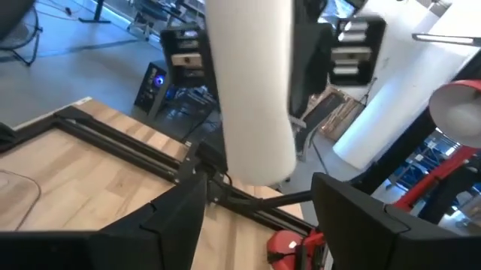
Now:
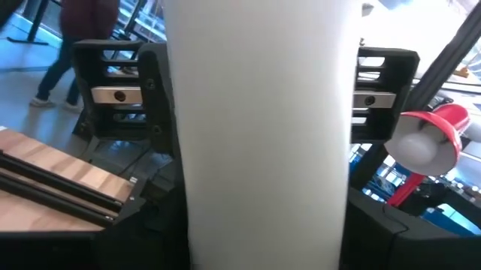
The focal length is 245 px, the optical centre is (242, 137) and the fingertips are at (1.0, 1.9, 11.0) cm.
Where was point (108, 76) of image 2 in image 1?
[180, 47]
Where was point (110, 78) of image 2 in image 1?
[182, 49]
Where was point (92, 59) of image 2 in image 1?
[170, 37]
